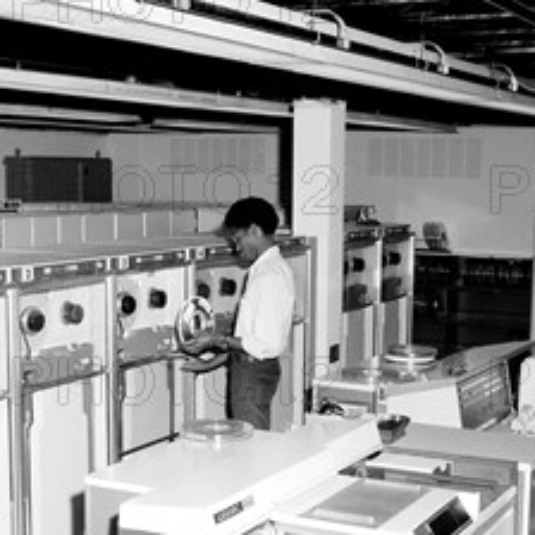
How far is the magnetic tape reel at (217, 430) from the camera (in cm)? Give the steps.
Edge pixels: (181, 432), (254, 432)
Real span ≈ 25.6 cm
Span in pixels = 254 - 181 = 73 px
Focal length ≈ 1060 px
Depth = focal length * real span / span in pixels = 1060 * 25.6 / 73 = 371.7 cm
